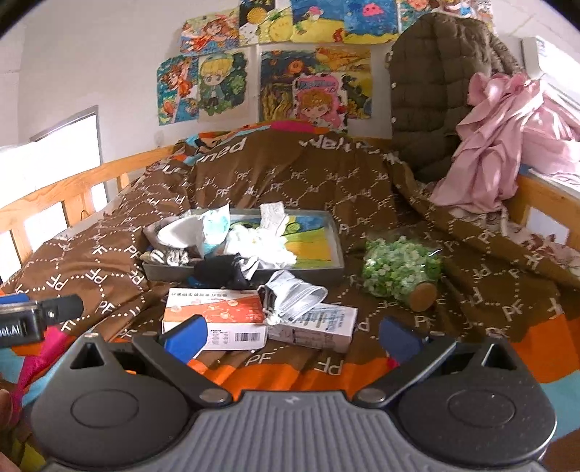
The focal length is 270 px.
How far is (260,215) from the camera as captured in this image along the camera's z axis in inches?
25.24

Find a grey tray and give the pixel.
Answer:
(335, 247)

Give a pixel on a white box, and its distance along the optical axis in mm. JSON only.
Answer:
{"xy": [319, 323], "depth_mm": 330}

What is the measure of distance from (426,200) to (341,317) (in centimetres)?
43.4

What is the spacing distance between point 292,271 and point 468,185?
17.29 inches

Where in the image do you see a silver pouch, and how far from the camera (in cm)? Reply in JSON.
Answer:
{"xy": [294, 294], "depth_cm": 34.9}

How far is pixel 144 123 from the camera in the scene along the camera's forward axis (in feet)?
3.930

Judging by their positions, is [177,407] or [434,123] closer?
[177,407]

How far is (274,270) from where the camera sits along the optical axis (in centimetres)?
42.0

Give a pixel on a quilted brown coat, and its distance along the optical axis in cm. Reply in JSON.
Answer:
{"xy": [435, 84], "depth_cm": 65.6}

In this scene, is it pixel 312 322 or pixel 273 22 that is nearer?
pixel 312 322

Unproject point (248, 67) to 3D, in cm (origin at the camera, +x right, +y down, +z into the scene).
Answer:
(-21.3, -88.4, 105.1)

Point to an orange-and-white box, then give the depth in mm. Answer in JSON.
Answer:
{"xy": [218, 316], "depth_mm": 314}

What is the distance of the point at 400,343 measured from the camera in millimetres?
100

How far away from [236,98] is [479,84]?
1.045 meters

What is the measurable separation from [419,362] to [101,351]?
9.6cm

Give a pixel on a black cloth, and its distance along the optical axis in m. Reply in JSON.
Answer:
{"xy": [218, 272], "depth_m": 0.395}

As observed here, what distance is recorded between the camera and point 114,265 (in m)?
0.387

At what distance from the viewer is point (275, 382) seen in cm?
27.4

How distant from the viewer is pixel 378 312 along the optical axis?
367 millimetres

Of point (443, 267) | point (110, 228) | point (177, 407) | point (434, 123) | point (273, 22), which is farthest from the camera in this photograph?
point (273, 22)

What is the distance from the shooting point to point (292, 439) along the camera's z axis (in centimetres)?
4.3

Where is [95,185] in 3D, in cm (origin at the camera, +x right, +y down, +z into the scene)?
(-58.6, -20.0, 62.4)
